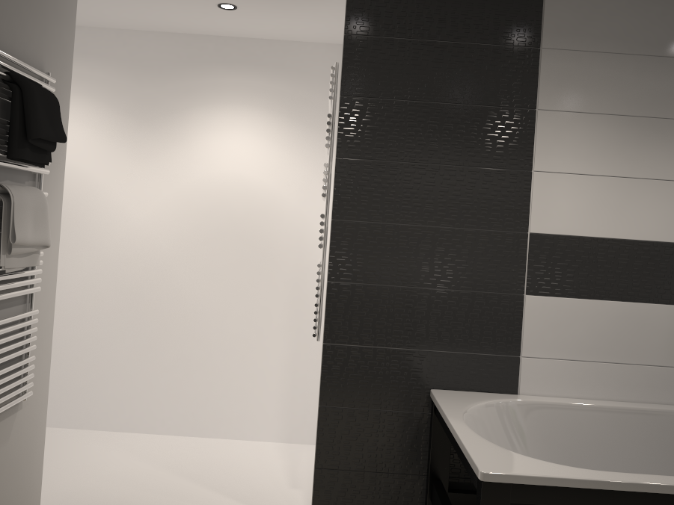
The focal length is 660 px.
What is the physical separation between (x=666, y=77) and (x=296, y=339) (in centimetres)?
252

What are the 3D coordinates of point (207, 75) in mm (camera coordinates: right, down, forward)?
(-817, -1116, 4129)

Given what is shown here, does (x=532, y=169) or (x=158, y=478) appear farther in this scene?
(x=158, y=478)

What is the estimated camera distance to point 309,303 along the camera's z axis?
419cm

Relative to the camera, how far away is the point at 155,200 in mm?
4158

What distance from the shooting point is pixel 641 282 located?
9.87ft

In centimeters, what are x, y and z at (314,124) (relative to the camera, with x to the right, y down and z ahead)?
(-14, -81, 415)

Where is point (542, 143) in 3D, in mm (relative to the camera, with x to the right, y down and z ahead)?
(929, -492, 2978)

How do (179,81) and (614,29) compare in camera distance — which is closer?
(614,29)

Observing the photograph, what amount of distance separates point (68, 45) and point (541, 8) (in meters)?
2.09

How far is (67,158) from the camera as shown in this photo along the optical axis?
13.6ft

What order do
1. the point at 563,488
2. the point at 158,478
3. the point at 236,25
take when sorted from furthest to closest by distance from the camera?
the point at 236,25
the point at 158,478
the point at 563,488

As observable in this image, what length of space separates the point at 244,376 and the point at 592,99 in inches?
102

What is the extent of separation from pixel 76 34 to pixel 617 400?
12.2 ft

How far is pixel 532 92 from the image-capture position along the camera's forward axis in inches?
117

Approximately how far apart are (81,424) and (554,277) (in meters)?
3.01

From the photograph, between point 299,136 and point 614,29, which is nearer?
point 614,29

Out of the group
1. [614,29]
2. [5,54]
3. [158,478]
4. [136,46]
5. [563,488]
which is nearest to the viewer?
[563,488]

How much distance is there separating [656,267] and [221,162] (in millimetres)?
2534

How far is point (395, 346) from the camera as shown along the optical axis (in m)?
3.01

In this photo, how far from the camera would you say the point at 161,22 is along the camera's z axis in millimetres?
3924

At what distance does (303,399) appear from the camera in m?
4.22

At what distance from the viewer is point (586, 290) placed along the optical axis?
3006mm
